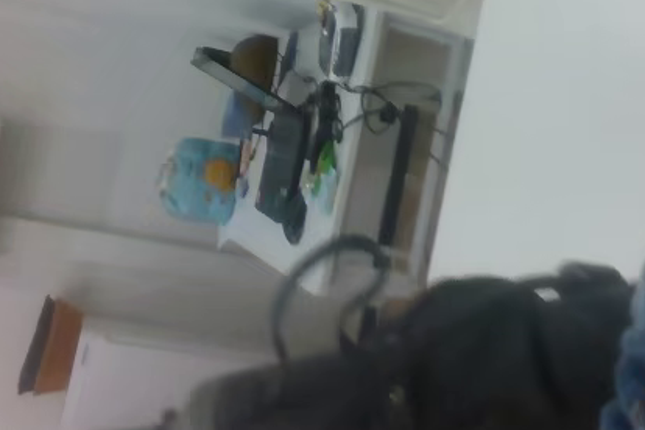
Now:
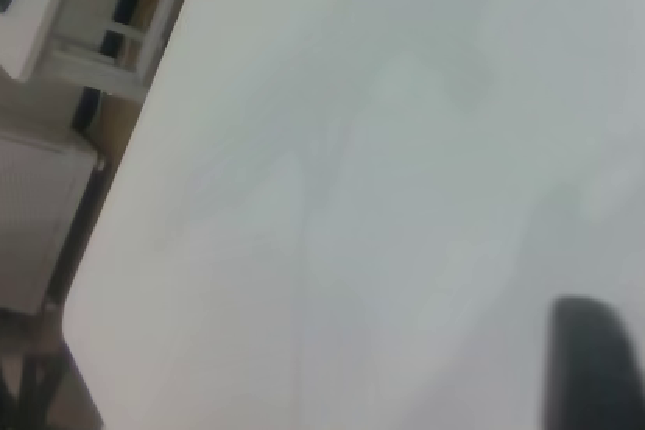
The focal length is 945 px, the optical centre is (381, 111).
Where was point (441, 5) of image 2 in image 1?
[631, 123]
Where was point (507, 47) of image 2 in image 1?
out of view
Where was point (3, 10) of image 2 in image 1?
[297, 241]
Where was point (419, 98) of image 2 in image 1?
[629, 192]
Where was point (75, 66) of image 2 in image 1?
[361, 276]
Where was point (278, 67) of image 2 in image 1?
[525, 203]
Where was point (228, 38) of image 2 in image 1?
[484, 194]
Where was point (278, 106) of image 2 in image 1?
[530, 231]
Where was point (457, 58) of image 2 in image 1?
out of view
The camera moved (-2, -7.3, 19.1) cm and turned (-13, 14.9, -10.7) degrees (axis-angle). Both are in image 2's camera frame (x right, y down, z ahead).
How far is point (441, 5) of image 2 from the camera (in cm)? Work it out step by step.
In image 1: (631, 123)
Lens distortion: small
With the camera's turn undone = (631, 123) rotated by (13, -14.9, 10.7) degrees = (396, -68)
Disparity in y = -68 - 5 = -73 px
Pixels from centre = -68 - 111 = -179 px
Depth = (focal length * move down - pixels from centre * move ahead) / disparity = (945 * (-7.3) - (-179) * 19.1) / (-73) = (-6898.5 - (-3418.9)) / (-73) = -3479.6 / (-73) = 47.7 cm
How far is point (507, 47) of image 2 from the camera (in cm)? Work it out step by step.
In image 1: out of view, so can't triangulate
Depth by eye ≈ 42.3 cm
